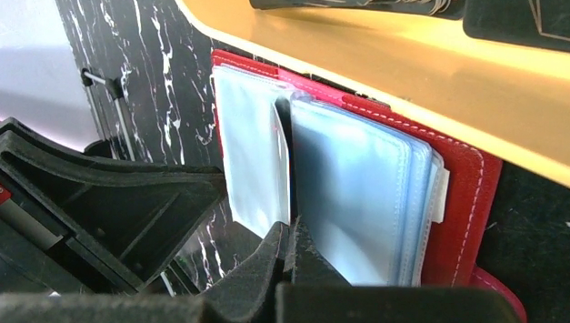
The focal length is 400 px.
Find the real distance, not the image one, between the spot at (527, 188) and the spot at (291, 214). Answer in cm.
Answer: 10.1 centimeters
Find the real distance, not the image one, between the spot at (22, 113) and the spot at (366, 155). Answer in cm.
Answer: 65.1 centimeters
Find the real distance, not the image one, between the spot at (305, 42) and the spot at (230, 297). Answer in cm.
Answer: 6.5 centimeters
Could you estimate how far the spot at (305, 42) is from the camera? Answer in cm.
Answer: 10.3 centimeters
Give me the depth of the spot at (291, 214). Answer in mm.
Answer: 177 millimeters
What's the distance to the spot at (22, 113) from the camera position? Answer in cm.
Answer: 62.2 centimeters
